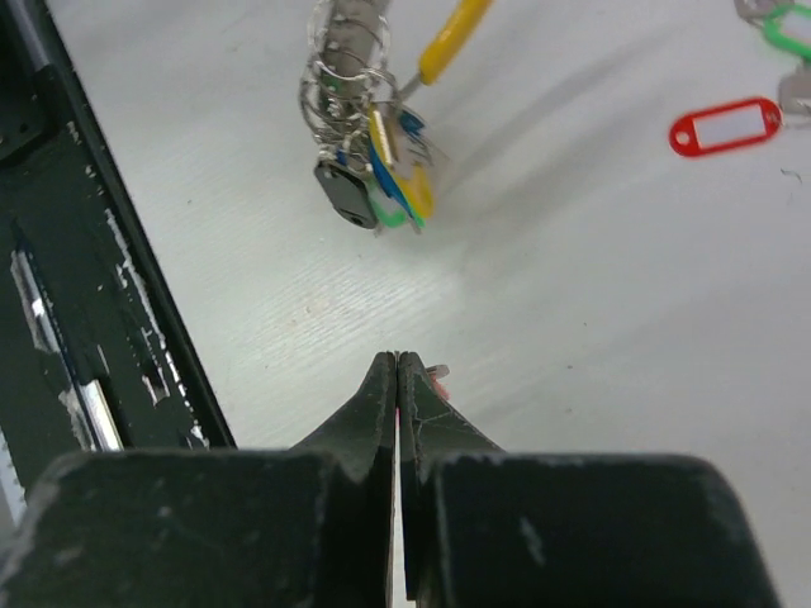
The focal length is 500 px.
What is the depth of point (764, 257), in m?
0.225
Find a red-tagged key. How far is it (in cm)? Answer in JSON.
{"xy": [750, 120], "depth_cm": 23.3}
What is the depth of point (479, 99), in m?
0.261
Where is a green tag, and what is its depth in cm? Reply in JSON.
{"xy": [787, 25], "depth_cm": 23.4}
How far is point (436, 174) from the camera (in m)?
0.260
